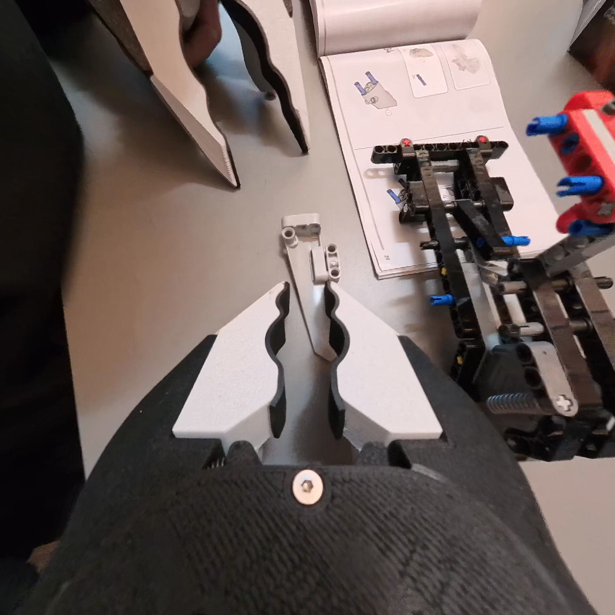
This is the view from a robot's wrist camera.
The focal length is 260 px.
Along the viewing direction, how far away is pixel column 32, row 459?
17 cm

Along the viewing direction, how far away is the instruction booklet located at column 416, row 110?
19 cm

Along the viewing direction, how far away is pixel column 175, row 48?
13 cm

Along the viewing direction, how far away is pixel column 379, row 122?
19 cm

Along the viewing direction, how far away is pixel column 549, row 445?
9 cm

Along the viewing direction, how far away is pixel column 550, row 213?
17 cm

